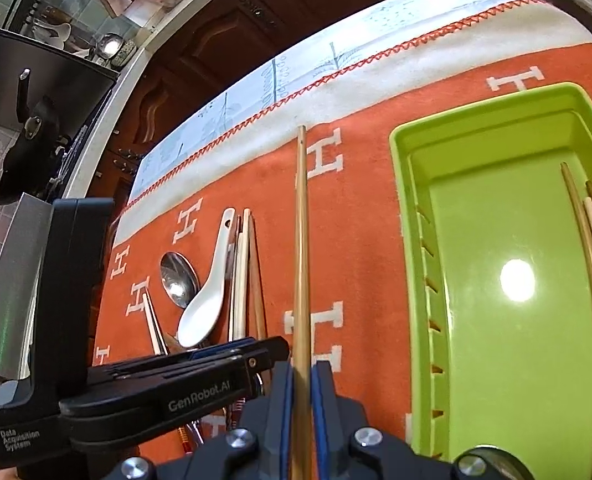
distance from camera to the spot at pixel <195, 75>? That's 941 millimeters.
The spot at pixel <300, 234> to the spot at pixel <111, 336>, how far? About 378 millimeters apart.
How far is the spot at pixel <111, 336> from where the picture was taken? Looks like 400 millimeters.
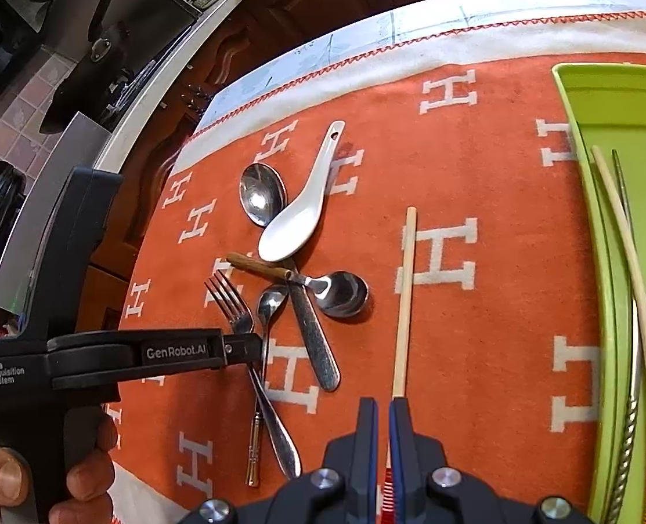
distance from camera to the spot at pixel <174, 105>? That's 624 millimeters.
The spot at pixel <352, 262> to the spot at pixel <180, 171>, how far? About 355 millimeters apart.
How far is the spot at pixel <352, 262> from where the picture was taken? Looks like 224 millimeters.
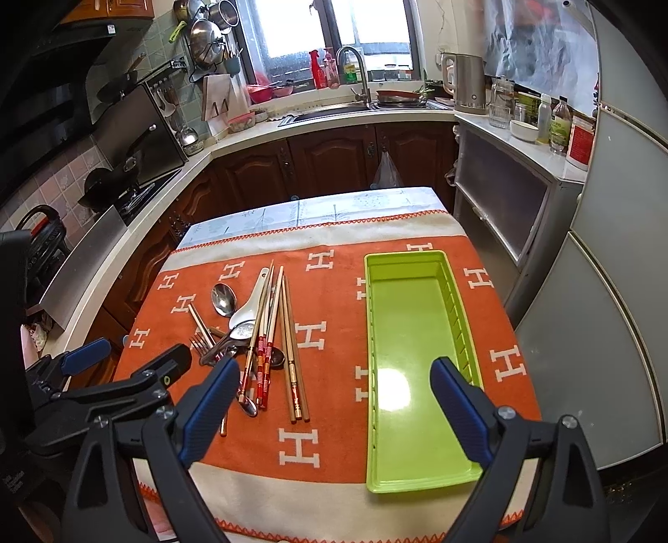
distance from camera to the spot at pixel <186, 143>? That's 935 millimeters.
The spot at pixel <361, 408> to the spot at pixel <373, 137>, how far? About 1018 millimeters apart.
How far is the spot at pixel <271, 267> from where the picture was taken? Looks like 440 millimeters.
